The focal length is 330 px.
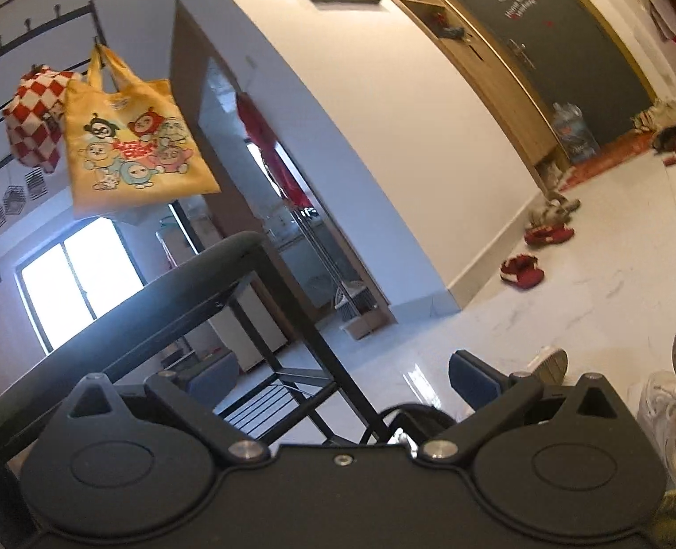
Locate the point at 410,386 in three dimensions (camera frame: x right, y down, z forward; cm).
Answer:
(18.8, 29.0, 80.7)

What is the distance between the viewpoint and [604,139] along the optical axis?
1699 mm

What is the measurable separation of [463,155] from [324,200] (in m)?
0.645

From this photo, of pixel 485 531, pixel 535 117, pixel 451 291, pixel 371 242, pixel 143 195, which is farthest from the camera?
pixel 535 117

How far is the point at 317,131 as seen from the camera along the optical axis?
3.773ft

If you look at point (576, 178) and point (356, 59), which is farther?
point (576, 178)

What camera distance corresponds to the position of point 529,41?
1799 mm

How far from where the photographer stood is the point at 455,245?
115.1 cm

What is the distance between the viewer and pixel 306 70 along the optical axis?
3.541 feet

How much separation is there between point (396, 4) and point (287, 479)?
233.2 cm

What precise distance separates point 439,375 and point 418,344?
0.281 meters

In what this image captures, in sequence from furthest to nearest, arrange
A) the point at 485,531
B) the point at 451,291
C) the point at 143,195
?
the point at 451,291, the point at 143,195, the point at 485,531

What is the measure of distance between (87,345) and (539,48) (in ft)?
9.864

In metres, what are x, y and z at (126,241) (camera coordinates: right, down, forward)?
(-2.081, -0.318, 2.753)

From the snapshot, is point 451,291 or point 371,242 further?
point 371,242

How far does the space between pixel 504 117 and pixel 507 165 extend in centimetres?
41.7

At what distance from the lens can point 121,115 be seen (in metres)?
0.569

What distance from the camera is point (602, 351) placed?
1.367ft

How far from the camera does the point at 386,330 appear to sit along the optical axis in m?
1.437

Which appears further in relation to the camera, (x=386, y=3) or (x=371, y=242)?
(x=386, y=3)

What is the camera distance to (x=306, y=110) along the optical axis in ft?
3.692

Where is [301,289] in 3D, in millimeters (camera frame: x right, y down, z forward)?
(-312, 131, 2849)

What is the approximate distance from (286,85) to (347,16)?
0.638 metres
